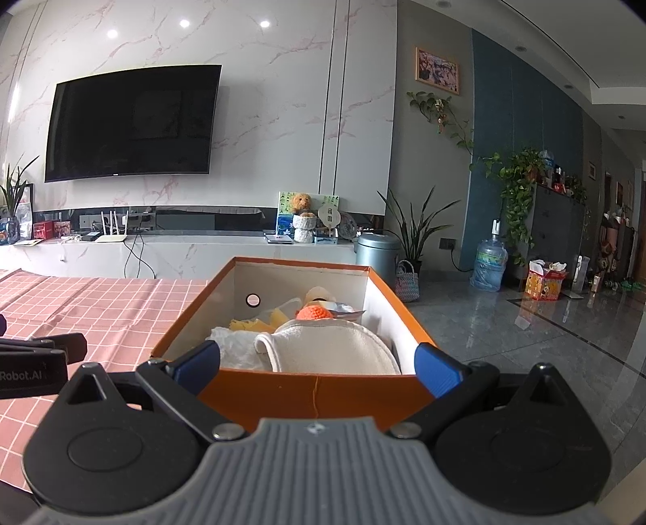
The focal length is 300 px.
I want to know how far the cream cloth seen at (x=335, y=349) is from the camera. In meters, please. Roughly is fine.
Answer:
Roughly 0.28 m.
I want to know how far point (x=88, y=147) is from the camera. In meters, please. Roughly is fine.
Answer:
Roughly 1.34 m.
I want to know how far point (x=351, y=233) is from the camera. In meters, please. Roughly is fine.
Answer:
Roughly 1.91 m.
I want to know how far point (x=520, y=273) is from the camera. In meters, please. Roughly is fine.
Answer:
Roughly 2.19 m.
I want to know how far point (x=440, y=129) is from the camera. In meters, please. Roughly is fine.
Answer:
Roughly 1.96 m.
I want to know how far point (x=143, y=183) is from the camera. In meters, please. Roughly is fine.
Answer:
Roughly 1.59 m.
